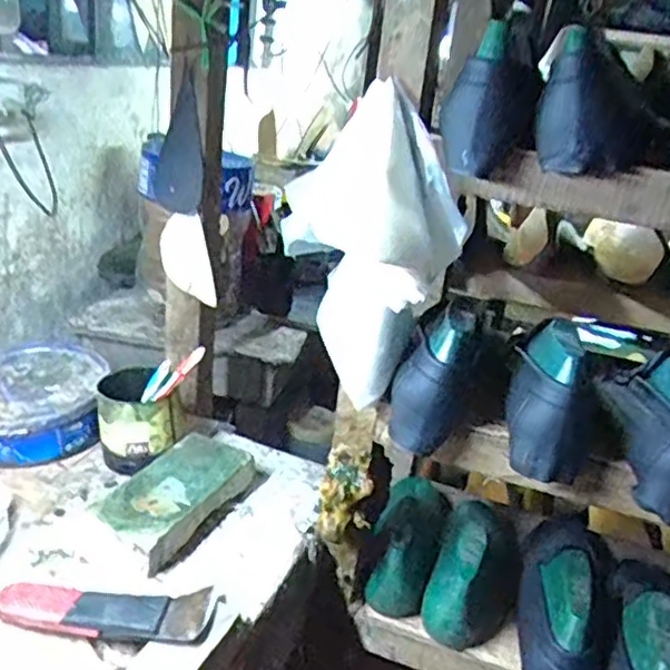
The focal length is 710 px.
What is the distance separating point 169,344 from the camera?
0.898 m

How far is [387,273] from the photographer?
621 mm

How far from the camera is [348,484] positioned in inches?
26.91

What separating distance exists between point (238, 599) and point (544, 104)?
492 mm

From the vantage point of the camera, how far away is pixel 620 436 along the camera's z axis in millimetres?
625

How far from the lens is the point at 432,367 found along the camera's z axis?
2.032 feet

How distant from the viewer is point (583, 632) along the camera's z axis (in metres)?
0.660

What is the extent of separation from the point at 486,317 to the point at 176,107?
0.455 meters

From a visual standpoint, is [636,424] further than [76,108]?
No

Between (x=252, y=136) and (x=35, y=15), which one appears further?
(x=252, y=136)

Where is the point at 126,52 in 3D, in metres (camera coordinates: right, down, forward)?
(-0.390, -0.527, 1.324)

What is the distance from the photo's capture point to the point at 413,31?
1.873 ft

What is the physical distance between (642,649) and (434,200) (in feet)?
1.487

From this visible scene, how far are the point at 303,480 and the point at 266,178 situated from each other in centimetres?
85.8

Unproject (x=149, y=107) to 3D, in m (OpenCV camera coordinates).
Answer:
(-0.337, -0.414, 1.290)

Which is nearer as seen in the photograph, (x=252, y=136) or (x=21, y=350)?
(x=21, y=350)

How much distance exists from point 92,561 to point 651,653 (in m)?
0.522

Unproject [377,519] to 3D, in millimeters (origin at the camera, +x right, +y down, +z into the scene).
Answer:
(46, 196, 753)

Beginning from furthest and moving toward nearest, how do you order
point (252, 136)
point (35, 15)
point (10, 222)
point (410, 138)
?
point (252, 136) > point (35, 15) > point (10, 222) > point (410, 138)

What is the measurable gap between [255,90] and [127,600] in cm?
136.2

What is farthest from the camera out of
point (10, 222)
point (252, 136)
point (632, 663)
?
point (252, 136)

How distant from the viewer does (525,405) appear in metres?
0.606

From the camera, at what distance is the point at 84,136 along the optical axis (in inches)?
46.71
